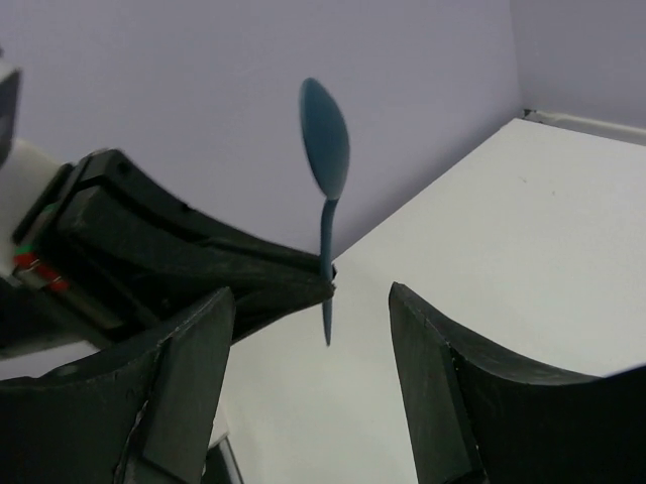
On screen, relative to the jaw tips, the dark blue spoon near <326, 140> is higher.
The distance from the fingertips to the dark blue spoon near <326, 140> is 6 cm.
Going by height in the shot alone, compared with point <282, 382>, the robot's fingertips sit higher.
